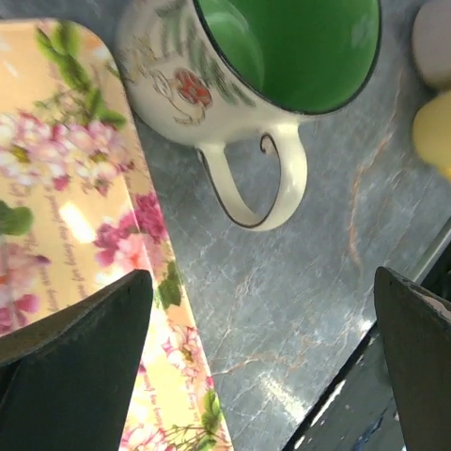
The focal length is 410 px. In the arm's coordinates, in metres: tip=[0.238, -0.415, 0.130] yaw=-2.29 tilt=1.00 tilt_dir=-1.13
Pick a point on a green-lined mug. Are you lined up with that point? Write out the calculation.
Green-lined mug: at (197, 42)
Where the gripper would land if lowered straight down: (167, 259)
Error right in the image ≈ -0.018 m (measured in the arm's xy plane; from this camera angle, the point appears right of the landing spot)
Error up in the image ≈ 0.088 m
Image right, in the arm's axes = (cos(yaw), sin(yaw)) = (cos(-2.29), sin(-2.29)) = (-0.659, -0.752)
Image up, in the arm's axes = (-sin(yaw), cos(yaw)) = (0.752, -0.659)
Move = error right × image right + error up × image up = -0.018 × (-0.659, -0.752) + 0.088 × (0.752, -0.659) = (0.078, -0.044) m
Target = tip + move = (0.238, -0.415) + (0.078, -0.044) = (0.316, -0.459) m
Distance to move = √(0.078² + (-0.044)²) = 0.090 m
Lined up (within 0.02 m)? 0.090 ≥ 0.02, so no
